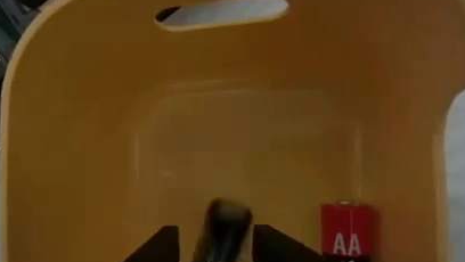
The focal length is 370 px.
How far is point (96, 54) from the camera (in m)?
0.105
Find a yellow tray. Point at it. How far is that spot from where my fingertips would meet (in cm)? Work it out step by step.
Where the fingertips would meet: at (213, 242), depth ≈ 11.0 cm
Yellow tray: at (73, 140), depth ≈ 11.4 cm
Ahead = object depth - fingertip depth = 11.4 - 11.0 = 0.4 cm
Right of the fingertips ≈ -4.3 cm
Down from the fingertips ≈ -3.0 cm
Straight-line distance = √(ahead² + right² + down²) = √(0.4² + (-4.3)² + (-3.0)²) = 5.3 cm
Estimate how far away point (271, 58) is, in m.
0.114
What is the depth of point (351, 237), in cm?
11.1
